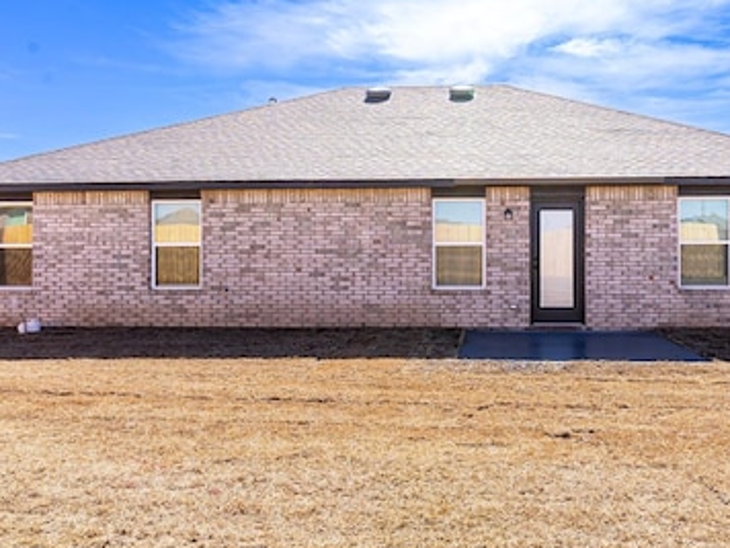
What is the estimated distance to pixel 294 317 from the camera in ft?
44.2

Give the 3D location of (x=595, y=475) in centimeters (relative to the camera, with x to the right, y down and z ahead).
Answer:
(169, 146, 491)

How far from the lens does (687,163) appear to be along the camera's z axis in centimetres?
1242

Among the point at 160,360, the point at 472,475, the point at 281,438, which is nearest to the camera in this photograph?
the point at 472,475

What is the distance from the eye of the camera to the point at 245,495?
472cm

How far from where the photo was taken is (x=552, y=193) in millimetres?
12677

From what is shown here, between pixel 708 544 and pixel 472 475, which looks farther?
pixel 472 475

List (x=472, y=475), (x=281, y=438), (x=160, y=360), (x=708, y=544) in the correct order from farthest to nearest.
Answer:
1. (x=160, y=360)
2. (x=281, y=438)
3. (x=472, y=475)
4. (x=708, y=544)

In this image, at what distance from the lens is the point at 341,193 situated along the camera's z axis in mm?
13134

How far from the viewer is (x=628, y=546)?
371cm

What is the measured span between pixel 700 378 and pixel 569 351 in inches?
92.0

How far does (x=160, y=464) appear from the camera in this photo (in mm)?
5456

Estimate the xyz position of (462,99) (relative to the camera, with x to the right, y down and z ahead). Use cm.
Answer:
(252, -448, 1701)

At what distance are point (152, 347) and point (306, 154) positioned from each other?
494 cm

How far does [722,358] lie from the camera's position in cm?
975

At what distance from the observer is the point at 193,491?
484cm

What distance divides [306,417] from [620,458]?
9.99 ft

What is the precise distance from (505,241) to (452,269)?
1.16m

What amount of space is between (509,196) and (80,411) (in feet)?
27.2

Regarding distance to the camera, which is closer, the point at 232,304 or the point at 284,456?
the point at 284,456

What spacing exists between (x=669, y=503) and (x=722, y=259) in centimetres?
946

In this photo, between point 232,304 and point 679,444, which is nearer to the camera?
point 679,444

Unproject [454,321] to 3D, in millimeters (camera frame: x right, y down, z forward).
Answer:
(1739, 892, 12981)
